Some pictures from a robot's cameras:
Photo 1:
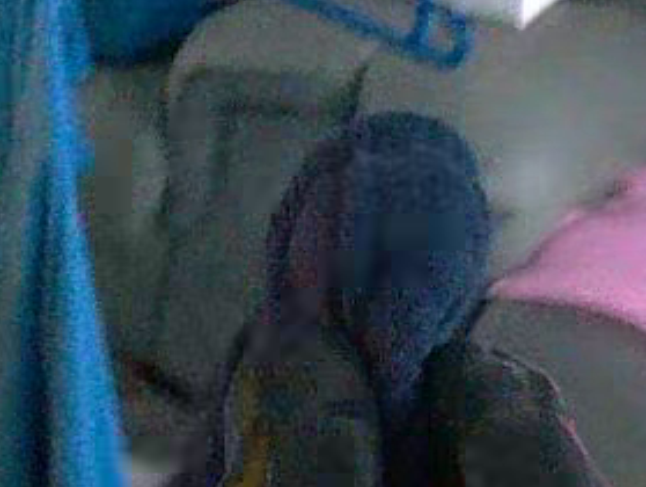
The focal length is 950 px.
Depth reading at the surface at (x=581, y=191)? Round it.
0.99 m.

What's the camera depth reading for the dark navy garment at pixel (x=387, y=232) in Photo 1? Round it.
0.10 m.

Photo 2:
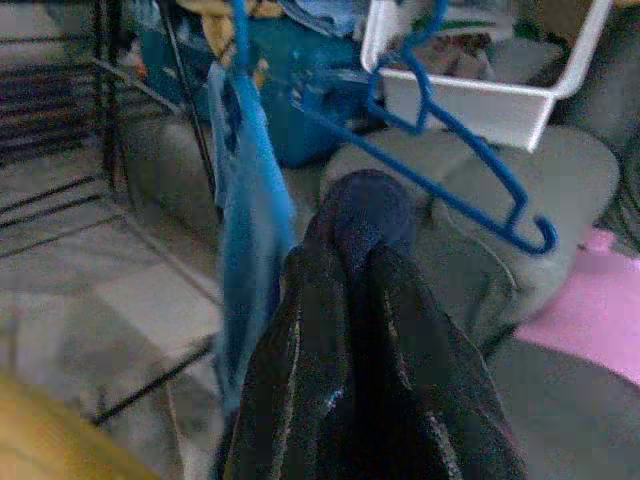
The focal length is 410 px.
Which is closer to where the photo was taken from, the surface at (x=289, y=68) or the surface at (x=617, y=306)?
The surface at (x=617, y=306).

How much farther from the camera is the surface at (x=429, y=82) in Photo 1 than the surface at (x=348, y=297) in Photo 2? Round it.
0.85 m.

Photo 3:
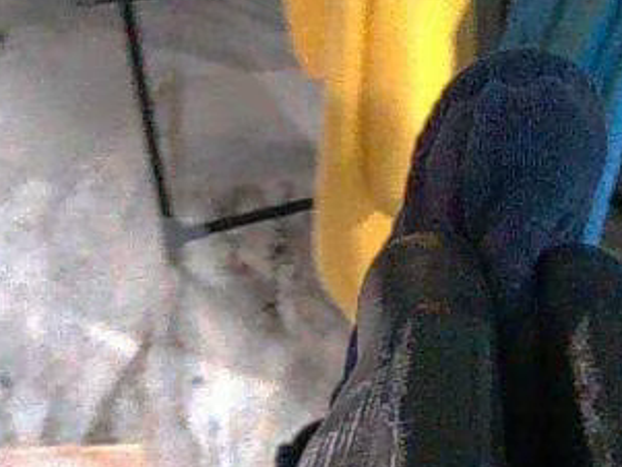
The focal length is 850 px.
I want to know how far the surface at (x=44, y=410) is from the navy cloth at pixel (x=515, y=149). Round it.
0.99 m.

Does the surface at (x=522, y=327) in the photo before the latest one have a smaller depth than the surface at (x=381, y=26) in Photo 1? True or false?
True.

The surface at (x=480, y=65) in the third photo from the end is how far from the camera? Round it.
0.96 m.

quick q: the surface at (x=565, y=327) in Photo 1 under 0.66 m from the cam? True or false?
False.

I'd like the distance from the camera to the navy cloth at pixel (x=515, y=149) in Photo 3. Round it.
0.09 m.

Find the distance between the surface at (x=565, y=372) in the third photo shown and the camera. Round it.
0.07 m.

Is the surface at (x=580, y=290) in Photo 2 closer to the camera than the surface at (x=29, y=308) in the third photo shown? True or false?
True.

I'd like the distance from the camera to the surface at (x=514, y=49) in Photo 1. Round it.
1.03 m.

